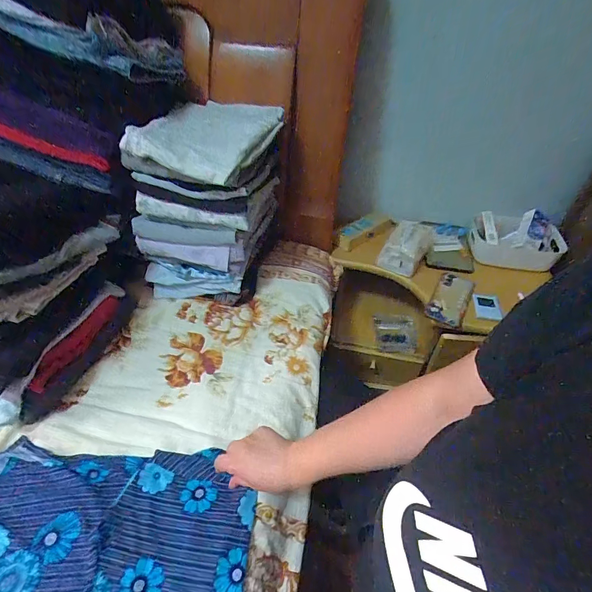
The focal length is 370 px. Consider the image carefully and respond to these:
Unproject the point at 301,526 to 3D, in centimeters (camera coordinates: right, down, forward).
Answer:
(0.8, 33.4, 53.7)

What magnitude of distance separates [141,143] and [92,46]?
143 mm

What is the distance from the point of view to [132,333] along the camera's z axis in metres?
0.694

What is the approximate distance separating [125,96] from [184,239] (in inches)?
9.59

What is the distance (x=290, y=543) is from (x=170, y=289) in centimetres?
50.2

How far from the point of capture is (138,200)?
26.33 inches

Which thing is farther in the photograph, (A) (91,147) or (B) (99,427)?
(A) (91,147)

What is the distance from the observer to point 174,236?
0.691 m

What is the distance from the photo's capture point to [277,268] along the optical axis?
0.831 m

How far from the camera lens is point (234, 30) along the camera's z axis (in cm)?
77.6

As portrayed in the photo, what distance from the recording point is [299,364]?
0.657m

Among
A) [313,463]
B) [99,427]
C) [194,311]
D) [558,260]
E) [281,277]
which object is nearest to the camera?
[313,463]

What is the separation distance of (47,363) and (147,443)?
0.202 meters

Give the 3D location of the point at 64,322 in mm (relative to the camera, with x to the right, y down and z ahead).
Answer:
(-373, 43, 597)

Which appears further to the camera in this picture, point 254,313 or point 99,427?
point 254,313

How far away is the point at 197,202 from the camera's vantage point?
0.659 metres

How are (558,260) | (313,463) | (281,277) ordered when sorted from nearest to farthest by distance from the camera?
(313,463) → (281,277) → (558,260)

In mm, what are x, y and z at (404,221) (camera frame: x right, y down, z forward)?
(308, -210, 1051)

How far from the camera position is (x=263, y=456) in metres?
0.477

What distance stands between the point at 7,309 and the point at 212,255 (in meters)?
0.318

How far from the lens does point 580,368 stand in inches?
9.60

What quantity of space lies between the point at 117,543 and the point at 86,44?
685 mm
